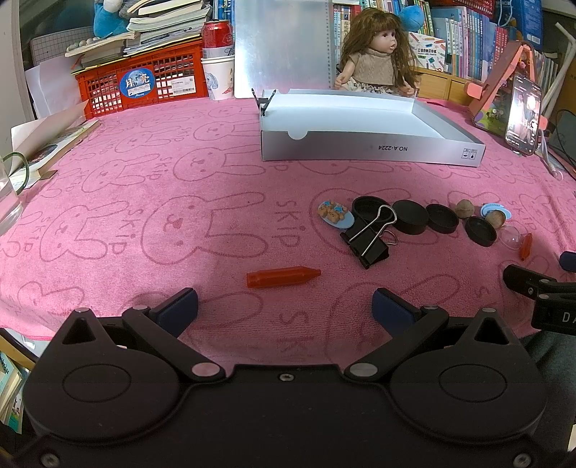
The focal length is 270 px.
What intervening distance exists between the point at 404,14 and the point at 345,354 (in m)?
0.743

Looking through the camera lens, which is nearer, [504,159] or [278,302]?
[278,302]

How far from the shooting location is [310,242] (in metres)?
0.196

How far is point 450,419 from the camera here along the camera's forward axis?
37 mm

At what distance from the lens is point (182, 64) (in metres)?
0.516

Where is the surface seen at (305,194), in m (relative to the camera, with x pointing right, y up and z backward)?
(0.017, 0.029, -0.241)

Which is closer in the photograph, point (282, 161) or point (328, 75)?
point (282, 161)

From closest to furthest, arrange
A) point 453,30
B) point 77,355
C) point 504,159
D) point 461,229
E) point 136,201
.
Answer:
point 77,355 < point 461,229 < point 136,201 < point 504,159 < point 453,30

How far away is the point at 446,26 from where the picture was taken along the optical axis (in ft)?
1.546

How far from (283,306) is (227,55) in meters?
0.526

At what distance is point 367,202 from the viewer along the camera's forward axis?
217 mm

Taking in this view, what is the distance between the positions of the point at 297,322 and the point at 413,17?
0.727 metres

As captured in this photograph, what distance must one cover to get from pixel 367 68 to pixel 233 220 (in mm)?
504

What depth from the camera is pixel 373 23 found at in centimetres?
41.6

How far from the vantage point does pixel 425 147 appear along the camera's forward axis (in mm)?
284

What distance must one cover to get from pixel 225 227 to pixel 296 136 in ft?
0.424

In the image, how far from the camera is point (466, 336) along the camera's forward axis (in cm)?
6.5

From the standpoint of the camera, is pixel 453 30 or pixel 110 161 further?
pixel 453 30

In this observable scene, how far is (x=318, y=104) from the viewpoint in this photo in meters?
0.455

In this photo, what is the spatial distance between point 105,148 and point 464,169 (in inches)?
21.23

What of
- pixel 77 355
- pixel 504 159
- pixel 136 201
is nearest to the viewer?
pixel 77 355

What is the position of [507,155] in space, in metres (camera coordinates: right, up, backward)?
(0.411, 0.132, -0.360)

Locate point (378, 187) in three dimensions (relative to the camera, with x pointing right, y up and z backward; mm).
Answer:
(91, 38, -251)
